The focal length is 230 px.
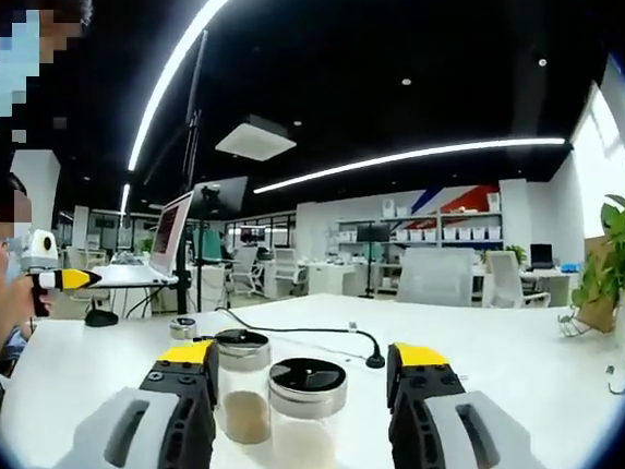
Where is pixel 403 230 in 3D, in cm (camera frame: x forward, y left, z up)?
(495.9, -206.0, 9.5)

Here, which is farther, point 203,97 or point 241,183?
point 203,97

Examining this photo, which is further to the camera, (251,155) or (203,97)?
(251,155)

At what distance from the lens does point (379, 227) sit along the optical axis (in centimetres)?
384.1

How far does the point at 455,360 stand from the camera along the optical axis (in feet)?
1.097

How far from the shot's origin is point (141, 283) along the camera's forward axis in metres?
0.451

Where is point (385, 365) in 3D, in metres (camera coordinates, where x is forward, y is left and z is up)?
(0.355, -0.136, -0.238)

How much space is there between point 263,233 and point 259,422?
552.7 cm

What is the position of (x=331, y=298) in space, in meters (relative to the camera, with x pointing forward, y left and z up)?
(1.021, -0.086, -0.291)

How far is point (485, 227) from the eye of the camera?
145.73 inches

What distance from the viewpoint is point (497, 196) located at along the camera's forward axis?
352.1cm

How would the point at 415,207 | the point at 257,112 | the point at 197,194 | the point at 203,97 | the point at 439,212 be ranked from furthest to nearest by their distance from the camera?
the point at 415,207 → the point at 439,212 → the point at 257,112 → the point at 203,97 → the point at 197,194

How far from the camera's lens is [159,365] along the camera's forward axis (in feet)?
0.206

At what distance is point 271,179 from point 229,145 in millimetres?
1773

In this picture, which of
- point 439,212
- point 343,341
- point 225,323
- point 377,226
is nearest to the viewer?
point 343,341

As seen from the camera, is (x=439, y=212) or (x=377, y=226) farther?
(x=439, y=212)

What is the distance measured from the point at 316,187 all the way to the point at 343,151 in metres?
1.551

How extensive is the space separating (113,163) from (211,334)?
197.86 inches

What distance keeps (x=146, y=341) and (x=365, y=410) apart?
44.0 centimetres

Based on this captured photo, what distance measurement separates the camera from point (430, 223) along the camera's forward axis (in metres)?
4.616

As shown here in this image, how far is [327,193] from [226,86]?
3793mm

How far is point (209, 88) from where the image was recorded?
2.144m

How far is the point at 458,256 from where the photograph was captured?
1.117 metres
